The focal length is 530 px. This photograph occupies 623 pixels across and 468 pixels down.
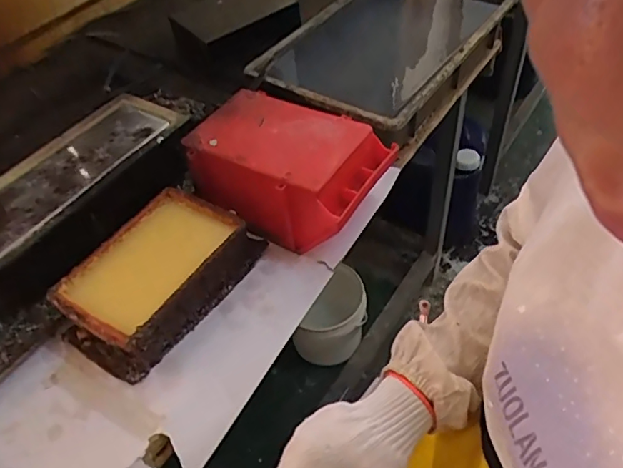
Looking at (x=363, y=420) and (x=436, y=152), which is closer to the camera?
(x=363, y=420)

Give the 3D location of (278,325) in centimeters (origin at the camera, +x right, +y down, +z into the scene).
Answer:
(-3.7, 10.5, 60.8)

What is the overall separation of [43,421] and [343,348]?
0.928 m

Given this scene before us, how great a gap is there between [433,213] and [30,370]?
42.35 inches

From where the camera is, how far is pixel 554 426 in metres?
0.267

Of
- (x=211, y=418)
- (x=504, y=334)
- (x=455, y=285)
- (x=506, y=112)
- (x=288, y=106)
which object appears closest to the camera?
(x=504, y=334)

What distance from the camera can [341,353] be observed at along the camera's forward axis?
141.0 centimetres

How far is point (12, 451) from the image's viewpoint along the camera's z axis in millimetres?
531

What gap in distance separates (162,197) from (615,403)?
0.564 m

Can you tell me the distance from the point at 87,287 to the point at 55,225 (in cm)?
9.8

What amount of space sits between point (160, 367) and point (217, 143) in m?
0.272

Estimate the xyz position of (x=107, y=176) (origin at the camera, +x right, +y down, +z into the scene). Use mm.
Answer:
(-267, -75, 697)

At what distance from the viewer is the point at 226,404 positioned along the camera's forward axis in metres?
0.558

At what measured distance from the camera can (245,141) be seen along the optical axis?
656 mm

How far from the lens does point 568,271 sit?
28.0cm

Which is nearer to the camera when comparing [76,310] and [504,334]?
[504,334]

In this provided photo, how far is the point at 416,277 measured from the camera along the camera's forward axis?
1479 mm

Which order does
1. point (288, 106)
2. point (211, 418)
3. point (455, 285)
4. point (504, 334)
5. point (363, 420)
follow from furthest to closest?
point (288, 106) > point (211, 418) > point (455, 285) > point (363, 420) > point (504, 334)

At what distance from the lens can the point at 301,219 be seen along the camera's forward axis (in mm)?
630

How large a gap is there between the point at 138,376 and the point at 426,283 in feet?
3.687

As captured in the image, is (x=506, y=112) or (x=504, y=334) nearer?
(x=504, y=334)

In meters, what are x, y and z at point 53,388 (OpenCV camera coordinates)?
(-0.281, 0.168, 0.581)

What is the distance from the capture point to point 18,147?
94.7 cm
